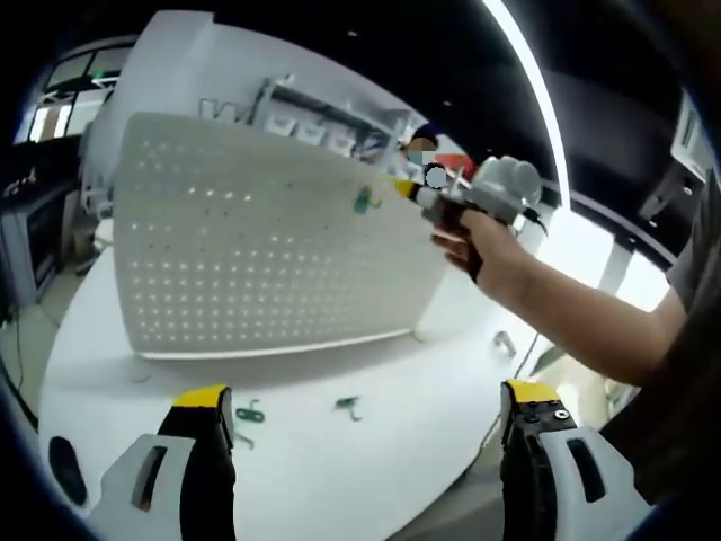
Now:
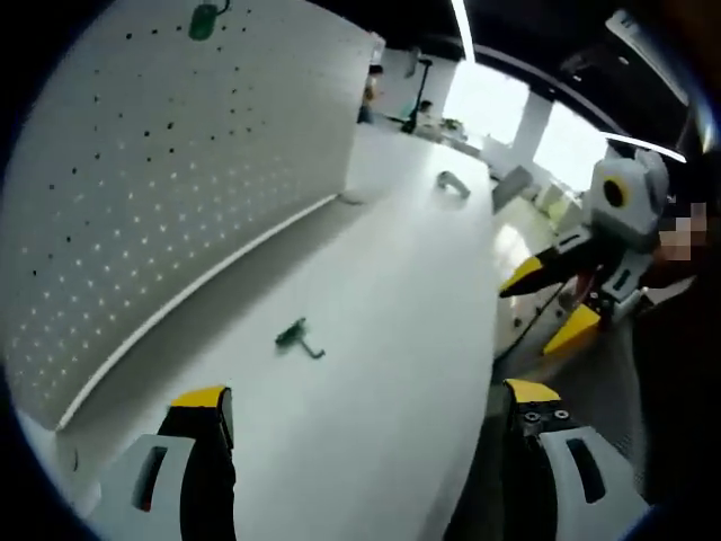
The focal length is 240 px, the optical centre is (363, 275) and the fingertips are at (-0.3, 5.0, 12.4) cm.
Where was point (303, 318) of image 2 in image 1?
[358, 397]
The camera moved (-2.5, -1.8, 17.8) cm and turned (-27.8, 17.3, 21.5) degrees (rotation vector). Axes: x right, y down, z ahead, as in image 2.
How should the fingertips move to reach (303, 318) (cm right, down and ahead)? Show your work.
Same point in image 1: (358, 397)
Lens distortion: too large to triangulate
Depth by eye ≈ 24.7 cm
Right of the camera ≈ -6.4 cm
Down from the camera ≈ 4.6 cm
From the fingertips = (right, down, depth) − fingertips = (-6.4, 4.6, 24.7) − (-0.3, 5.0, 12.4) = (-6.1, -0.4, 12.3) cm
Between the fingers? no
